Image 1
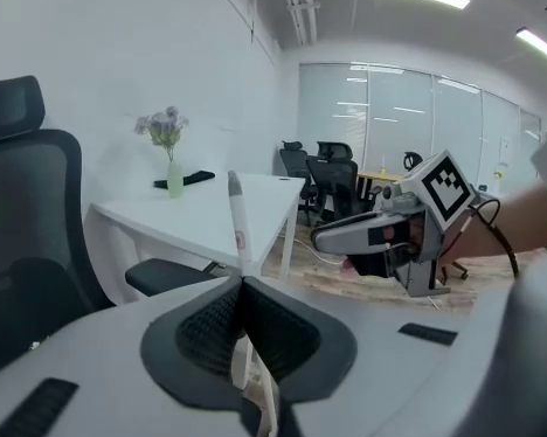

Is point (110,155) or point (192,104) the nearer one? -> Of point (110,155) and point (192,104), the shallower in depth is point (110,155).
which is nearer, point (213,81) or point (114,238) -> Of point (213,81) and point (114,238), nearest the camera position is point (114,238).
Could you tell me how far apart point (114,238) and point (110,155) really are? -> The straight-line distance between point (114,238) and point (110,155) is 11.9 inches.
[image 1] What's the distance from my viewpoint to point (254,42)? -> Along the camera's viewing axis, point (254,42) is 46.6 inches out.
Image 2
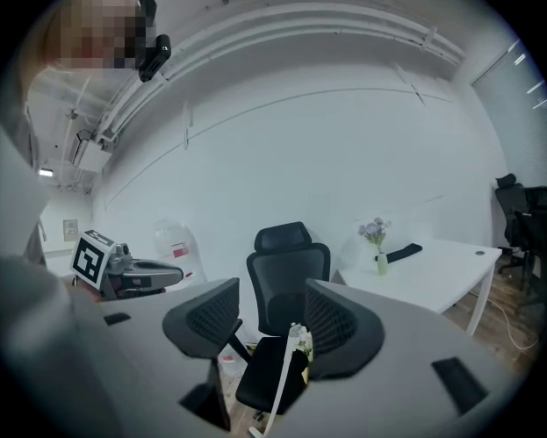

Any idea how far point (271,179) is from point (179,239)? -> A straight line from point (271,179) to point (179,239) would be 32.7 inches long.
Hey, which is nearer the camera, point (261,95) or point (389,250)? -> Out of point (261,95) and point (389,250), closest to the camera is point (389,250).
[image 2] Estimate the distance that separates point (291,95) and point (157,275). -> Measured point to point, point (291,95) and point (157,275) are 51.9 inches apart.
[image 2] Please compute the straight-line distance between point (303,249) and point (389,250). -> Measured point to point, point (303,249) and point (389,250) are 24.8 inches apart.
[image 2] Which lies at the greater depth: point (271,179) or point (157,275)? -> Measured from the camera, the farther of point (271,179) and point (157,275) is point (271,179).
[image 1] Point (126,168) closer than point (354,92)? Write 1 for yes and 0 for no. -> 1
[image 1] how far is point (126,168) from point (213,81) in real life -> Between point (213,81) and point (126,168), the distance is 30.2 inches.
